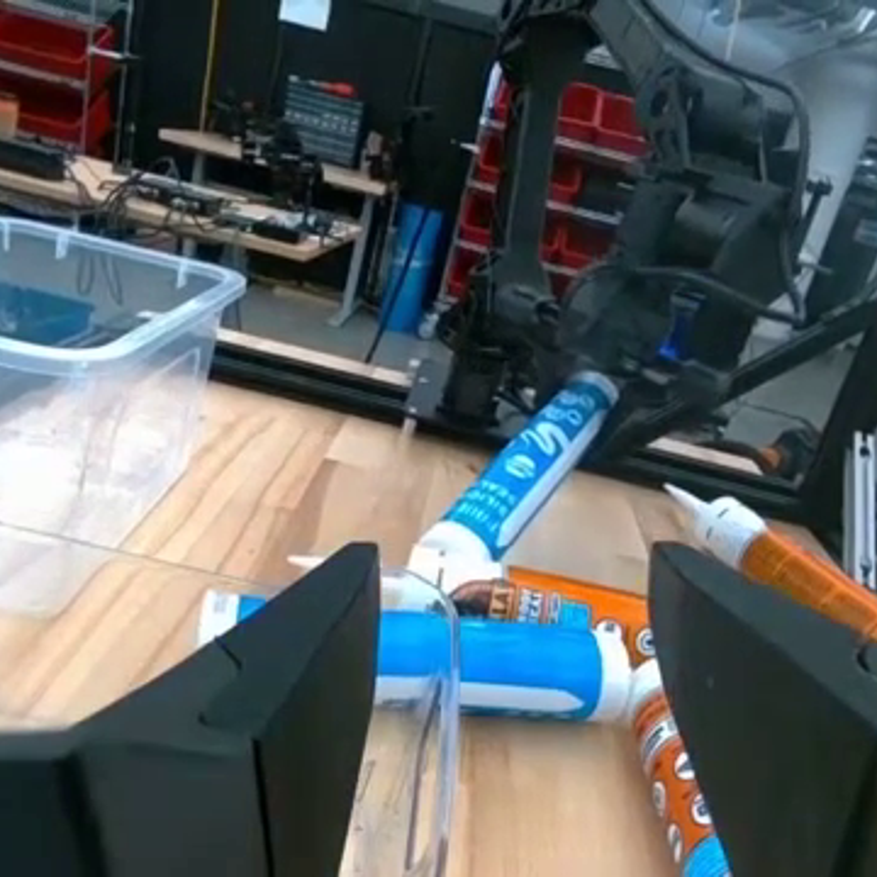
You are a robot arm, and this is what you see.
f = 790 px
Do I correct left or right to get aligned with the blue tube at 542,671? Right, as far as I can tell.
How much approach distance remains between the fingertips and the blue tube at 542,671? 24.0 centimetres along the approach axis.
What's the vertical misalignment between the gripper heading and the blue tube at 542,671, seen in the wrist cam? Shift 18.8 centimetres down to line up.
